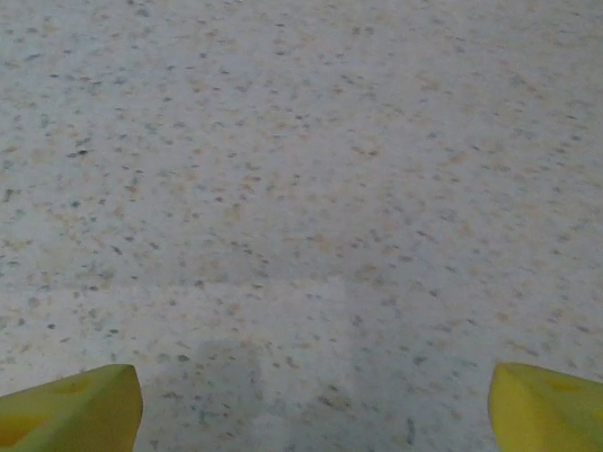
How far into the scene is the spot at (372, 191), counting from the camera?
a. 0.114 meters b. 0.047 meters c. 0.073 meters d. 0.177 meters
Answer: d
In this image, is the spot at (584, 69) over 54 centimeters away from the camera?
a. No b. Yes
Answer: a
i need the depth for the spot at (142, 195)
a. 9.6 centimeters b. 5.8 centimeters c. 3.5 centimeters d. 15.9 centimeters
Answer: d
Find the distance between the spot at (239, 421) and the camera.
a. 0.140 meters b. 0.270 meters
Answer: a
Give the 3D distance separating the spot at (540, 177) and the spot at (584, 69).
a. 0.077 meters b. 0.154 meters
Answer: a
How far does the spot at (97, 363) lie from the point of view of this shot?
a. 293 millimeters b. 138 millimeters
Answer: b
